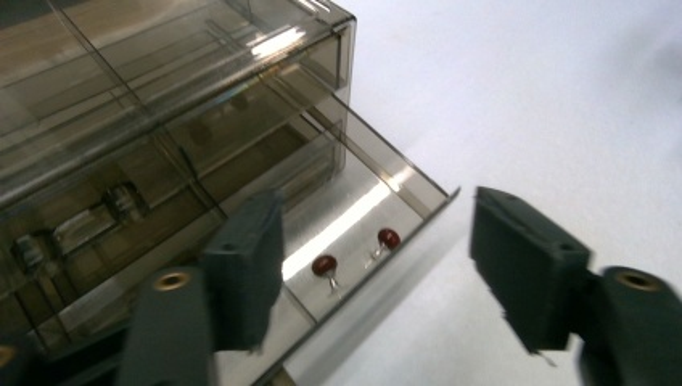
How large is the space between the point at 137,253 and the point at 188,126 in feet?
0.18

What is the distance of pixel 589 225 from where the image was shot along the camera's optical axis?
212mm

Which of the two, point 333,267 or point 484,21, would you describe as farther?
point 484,21

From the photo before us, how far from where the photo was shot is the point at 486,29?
0.31 metres

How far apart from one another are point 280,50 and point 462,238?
0.14 meters

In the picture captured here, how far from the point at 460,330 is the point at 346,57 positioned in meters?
0.14

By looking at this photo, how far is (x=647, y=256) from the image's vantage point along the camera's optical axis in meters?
0.20

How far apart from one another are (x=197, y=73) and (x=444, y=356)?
0.540 feet

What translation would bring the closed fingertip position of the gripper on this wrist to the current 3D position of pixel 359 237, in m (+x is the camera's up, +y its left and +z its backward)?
(-0.018, -0.001, -0.088)

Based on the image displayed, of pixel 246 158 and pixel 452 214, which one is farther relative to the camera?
pixel 452 214

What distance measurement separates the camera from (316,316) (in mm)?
177

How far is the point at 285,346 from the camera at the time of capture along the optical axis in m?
0.17

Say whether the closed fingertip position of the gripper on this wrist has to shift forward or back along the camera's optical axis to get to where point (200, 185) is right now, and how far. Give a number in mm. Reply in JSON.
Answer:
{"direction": "forward", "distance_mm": 20}

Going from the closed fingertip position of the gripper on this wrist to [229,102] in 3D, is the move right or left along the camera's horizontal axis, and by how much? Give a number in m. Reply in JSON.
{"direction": "left", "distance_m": 0.048}

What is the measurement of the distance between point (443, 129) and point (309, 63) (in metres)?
0.14

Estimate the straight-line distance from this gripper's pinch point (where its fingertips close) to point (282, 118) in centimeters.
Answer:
5.9

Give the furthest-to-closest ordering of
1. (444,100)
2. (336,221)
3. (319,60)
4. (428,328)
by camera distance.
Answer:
1. (444,100)
2. (336,221)
3. (428,328)
4. (319,60)

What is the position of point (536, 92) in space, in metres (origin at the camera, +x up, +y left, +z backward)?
(0.079, -0.153, -0.273)

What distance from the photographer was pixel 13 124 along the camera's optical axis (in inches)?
5.18

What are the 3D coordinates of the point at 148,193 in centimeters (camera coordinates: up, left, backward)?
(0.0, 6.5, -11.6)

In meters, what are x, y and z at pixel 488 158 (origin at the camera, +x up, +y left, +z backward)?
(0.024, -0.099, -0.236)

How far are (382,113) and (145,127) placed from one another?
17.8cm

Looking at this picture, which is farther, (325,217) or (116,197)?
(325,217)

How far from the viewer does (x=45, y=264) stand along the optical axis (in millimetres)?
96

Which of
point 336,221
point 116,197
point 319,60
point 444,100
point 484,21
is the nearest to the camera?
point 116,197

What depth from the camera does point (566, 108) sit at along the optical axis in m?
0.26

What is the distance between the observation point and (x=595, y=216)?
21.6 cm
